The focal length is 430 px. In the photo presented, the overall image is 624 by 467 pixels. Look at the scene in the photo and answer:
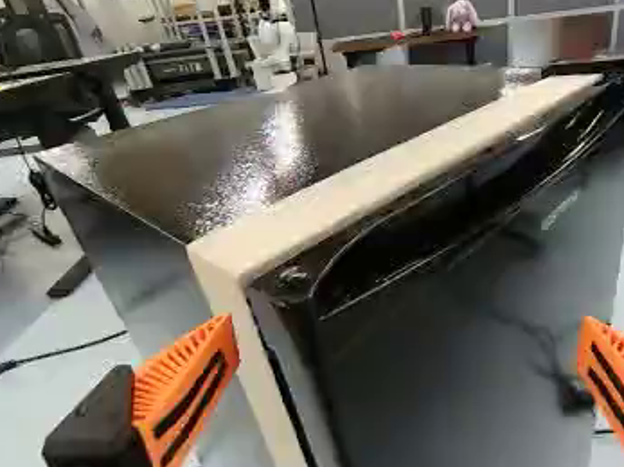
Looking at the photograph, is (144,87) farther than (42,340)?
Yes

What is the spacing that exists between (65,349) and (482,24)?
3.320 m

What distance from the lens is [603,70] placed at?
1.299ft

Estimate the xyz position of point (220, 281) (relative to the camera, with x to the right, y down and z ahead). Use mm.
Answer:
(-39, 22, 206)

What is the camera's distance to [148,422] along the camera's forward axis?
13.2 cm

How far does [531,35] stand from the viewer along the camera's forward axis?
124.37 inches

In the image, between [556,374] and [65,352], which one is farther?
[65,352]

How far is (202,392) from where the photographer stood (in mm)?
163

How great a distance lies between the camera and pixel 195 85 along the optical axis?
5.906 meters

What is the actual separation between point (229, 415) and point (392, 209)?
218 millimetres

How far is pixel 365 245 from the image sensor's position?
0.196m

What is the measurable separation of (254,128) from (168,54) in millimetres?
5893

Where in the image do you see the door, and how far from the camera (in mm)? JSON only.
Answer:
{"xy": [479, 387], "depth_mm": 282}

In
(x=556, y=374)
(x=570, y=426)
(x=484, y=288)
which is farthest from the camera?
(x=570, y=426)

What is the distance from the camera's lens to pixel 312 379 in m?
0.185

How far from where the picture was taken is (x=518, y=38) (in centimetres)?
318.7

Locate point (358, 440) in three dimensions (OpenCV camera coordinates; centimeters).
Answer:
(2.3, 10.2, 20.9)

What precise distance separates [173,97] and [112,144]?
5.989 metres
